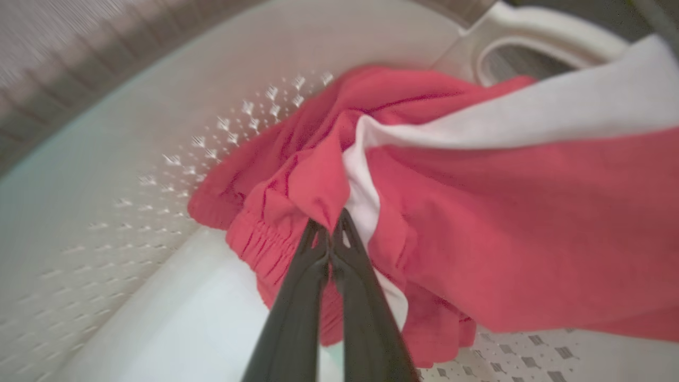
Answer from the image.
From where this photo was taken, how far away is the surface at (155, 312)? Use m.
~0.15 m.
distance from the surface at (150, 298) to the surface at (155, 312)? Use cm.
~1 cm.
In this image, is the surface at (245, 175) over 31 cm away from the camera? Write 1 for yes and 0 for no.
0
